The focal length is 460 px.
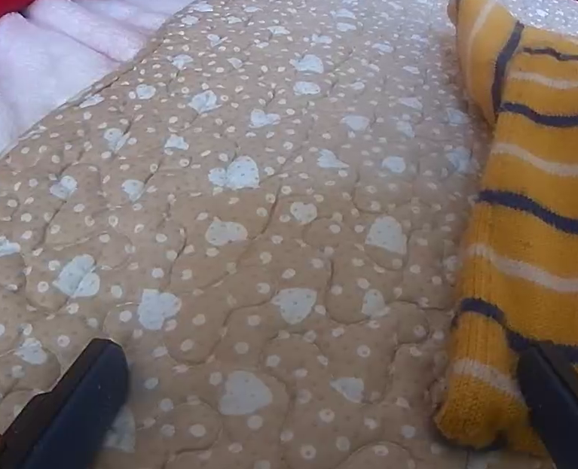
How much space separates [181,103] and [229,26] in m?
0.091

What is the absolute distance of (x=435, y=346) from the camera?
118 mm

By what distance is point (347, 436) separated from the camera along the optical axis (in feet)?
0.324

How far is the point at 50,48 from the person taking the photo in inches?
9.09

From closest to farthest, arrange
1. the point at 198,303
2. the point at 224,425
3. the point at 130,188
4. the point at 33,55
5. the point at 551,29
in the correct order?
the point at 224,425, the point at 198,303, the point at 130,188, the point at 33,55, the point at 551,29

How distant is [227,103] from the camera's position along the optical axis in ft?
0.627

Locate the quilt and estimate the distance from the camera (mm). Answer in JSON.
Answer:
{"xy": [253, 194], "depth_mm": 154}

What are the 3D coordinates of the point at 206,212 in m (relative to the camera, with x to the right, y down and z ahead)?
(-0.026, -0.007, 0.146)

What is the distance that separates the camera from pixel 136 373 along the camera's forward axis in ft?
0.345

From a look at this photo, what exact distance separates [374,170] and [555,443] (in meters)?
0.117

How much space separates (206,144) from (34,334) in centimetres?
9.5

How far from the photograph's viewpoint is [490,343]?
0.337 ft

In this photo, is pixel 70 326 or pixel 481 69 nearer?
pixel 70 326

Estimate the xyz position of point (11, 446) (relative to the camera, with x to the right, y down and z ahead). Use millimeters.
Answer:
(-50, 38, 65)

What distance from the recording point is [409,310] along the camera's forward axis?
12.7 centimetres

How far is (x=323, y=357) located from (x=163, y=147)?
0.099 metres

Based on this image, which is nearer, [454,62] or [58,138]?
[58,138]

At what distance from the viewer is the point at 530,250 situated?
0.116 meters
